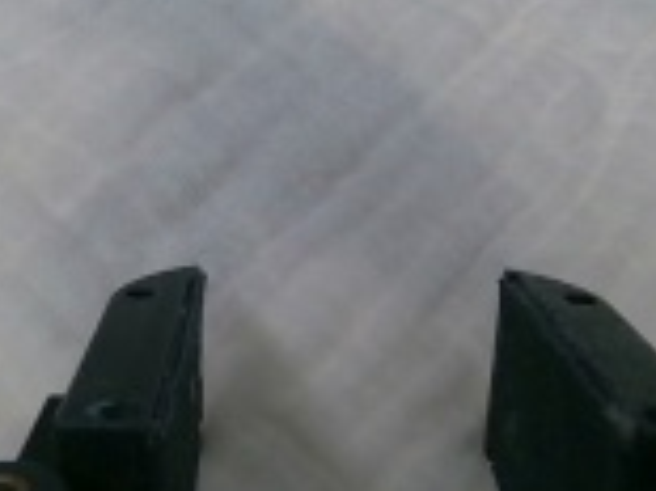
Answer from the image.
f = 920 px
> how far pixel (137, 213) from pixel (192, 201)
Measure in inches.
Around 0.3 inches
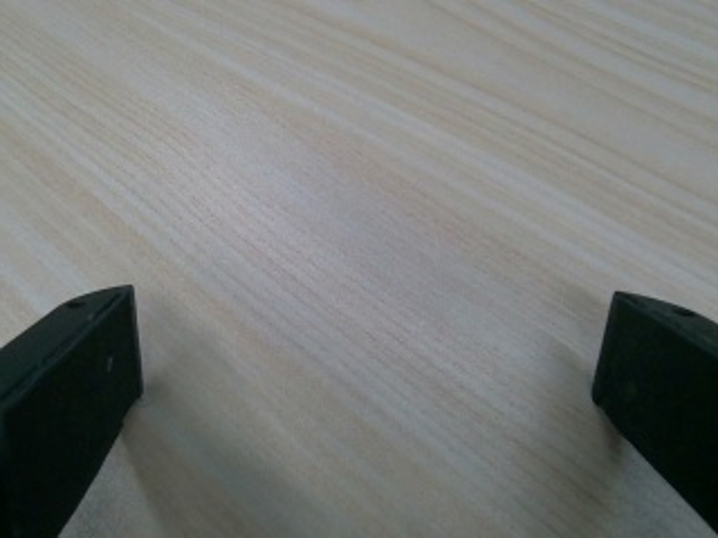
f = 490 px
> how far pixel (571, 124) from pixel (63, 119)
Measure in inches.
Around 5.4 inches
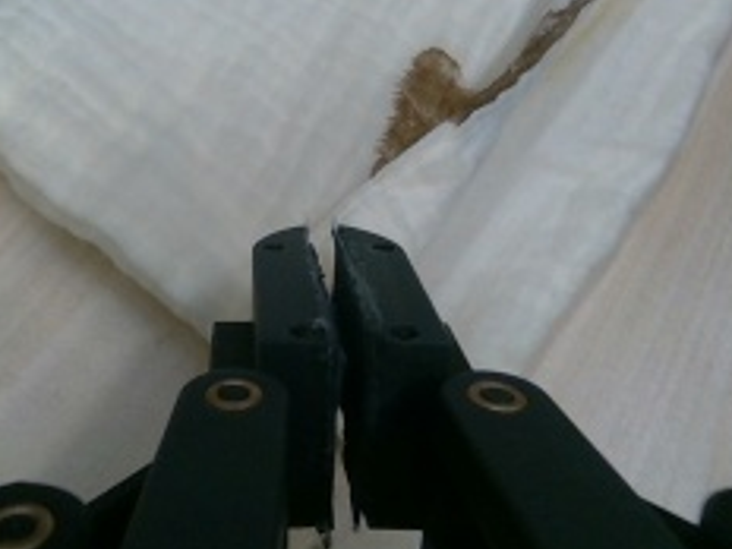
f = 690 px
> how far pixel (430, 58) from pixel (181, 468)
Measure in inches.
Around 4.8 inches
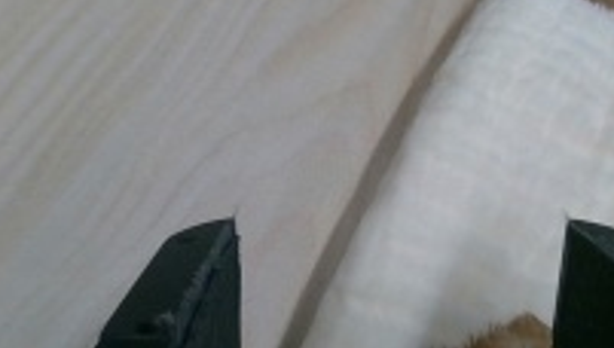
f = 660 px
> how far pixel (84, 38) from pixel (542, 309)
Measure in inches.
Around 4.7 inches
